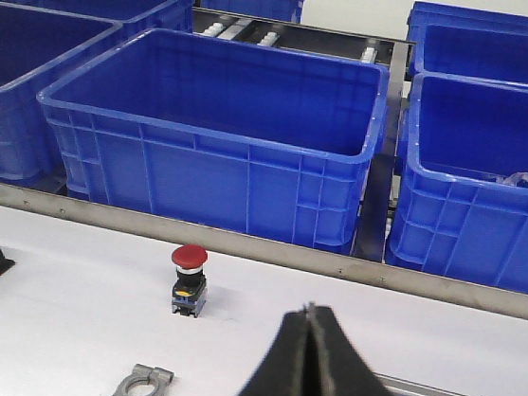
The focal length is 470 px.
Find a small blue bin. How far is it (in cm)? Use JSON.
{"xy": [237, 136], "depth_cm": 55.0}
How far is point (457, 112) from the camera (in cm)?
77.2
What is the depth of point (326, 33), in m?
1.416
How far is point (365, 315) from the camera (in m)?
0.567
